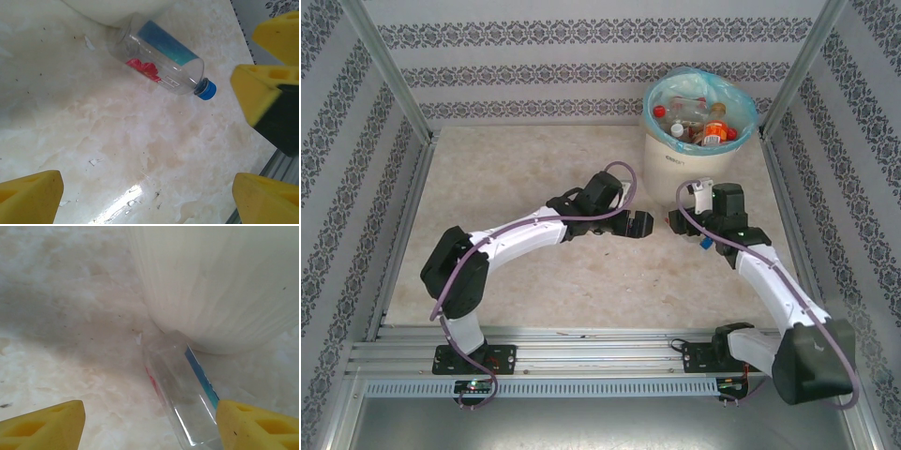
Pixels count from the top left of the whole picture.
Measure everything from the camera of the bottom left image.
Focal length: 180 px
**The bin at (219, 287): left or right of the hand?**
right

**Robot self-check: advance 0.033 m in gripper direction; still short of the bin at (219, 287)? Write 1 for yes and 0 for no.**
1

